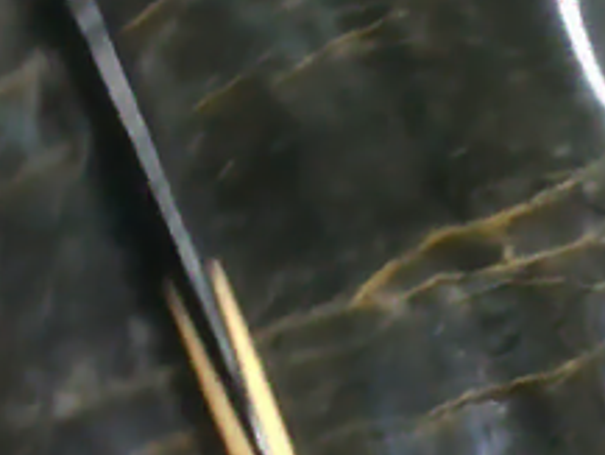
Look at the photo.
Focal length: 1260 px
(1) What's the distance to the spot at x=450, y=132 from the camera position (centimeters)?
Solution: 34.6 cm
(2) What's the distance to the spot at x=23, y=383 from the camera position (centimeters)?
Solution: 36.2 cm
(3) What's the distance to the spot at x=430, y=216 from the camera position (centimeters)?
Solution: 35.0 cm
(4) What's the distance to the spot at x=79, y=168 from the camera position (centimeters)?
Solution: 35.4 cm
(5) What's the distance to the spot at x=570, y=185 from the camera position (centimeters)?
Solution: 34.4 cm
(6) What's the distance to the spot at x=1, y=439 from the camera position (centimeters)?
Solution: 36.4 cm
